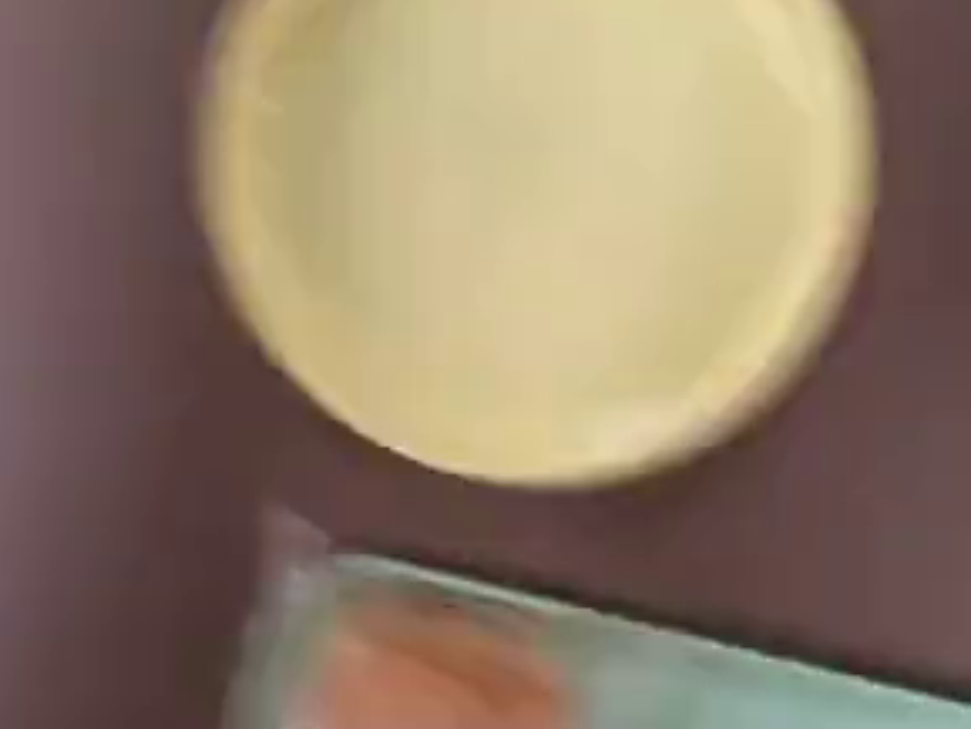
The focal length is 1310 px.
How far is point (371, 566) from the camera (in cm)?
41.3
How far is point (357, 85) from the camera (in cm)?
38.5
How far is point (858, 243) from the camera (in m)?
0.386
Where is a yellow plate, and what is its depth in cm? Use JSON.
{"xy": [529, 139], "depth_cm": 38.5}
